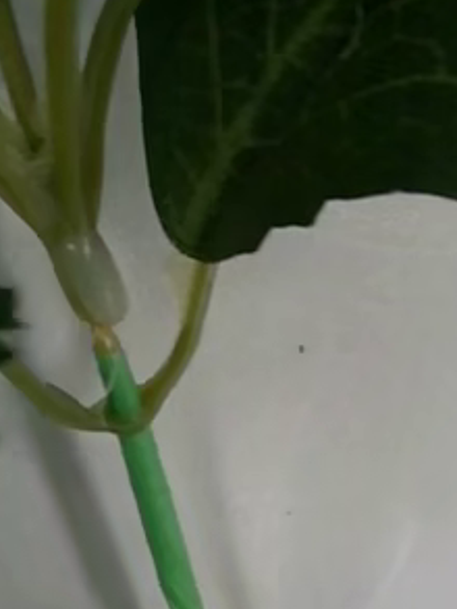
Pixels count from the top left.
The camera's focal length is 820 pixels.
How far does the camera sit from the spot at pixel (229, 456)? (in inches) 3.9
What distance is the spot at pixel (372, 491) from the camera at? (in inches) 4.2
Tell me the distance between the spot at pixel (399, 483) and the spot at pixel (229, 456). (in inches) 0.9
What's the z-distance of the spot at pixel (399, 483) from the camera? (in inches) 4.2
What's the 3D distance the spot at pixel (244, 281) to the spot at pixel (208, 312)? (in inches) 0.2
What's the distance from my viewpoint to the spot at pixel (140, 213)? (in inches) 3.6
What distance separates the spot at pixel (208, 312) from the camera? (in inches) 3.7
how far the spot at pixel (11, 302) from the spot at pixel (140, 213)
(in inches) 0.7
